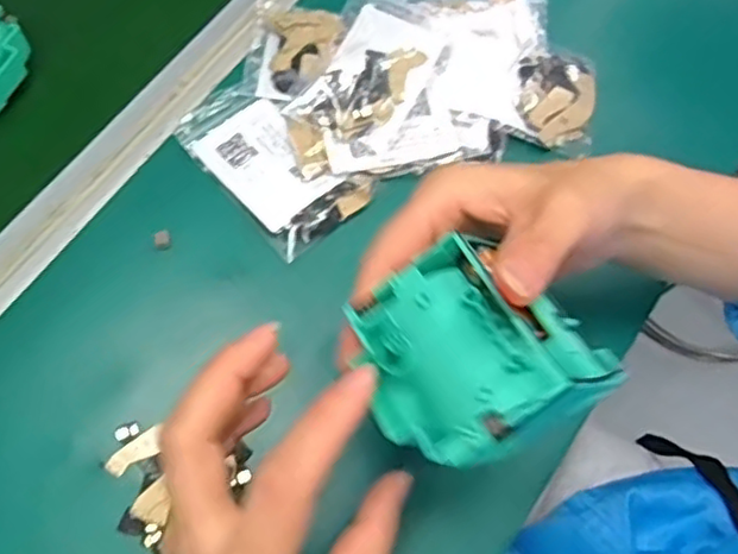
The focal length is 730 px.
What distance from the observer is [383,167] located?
0.45 meters

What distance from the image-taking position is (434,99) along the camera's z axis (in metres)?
0.46

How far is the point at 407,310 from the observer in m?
0.28

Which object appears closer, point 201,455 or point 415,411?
point 201,455

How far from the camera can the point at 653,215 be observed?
13.69 inches

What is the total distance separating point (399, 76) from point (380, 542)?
0.29 m

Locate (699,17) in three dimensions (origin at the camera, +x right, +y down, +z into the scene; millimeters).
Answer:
(296, -233, 670)

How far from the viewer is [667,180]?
34.4 centimetres

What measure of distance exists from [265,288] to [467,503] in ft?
0.54

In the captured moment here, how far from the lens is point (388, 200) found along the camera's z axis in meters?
0.44

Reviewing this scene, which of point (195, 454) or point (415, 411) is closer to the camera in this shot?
point (195, 454)

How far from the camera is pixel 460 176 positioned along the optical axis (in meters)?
0.31

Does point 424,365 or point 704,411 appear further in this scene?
point 704,411

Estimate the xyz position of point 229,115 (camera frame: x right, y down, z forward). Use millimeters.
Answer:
(-88, -102, 458)

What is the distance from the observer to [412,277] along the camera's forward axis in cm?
28.1

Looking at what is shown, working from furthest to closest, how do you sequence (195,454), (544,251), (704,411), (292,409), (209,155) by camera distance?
(704,411), (209,155), (292,409), (544,251), (195,454)

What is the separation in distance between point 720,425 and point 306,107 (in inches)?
36.51

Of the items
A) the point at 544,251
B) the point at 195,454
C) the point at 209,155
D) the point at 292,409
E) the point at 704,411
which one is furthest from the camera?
the point at 704,411

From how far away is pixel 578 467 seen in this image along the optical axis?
22.27 inches

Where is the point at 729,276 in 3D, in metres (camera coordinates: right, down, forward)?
(0.178, 0.000, 0.370)

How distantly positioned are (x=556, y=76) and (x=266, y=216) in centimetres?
21.0

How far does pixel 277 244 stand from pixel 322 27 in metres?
0.16

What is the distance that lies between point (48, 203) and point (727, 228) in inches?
14.57
